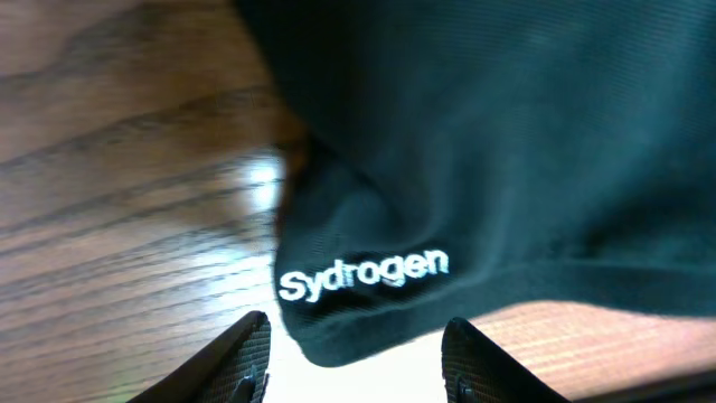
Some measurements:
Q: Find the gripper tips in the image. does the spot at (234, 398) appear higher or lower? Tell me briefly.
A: In the image, the spot at (234, 398) appears lower than the gripper tips.
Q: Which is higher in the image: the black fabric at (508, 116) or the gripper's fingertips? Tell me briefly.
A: In the image, the black fabric at (508, 116) appears higher than the gripper's fingertips.
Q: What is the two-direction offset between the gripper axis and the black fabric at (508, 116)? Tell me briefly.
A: Move 1.6 in to the right and 2.0 in up.
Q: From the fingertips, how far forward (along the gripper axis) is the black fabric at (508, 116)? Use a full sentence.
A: Along the gripper's pointing direction, the black fabric at (508, 116) lies ahead of the fingertips by 1.0 in.
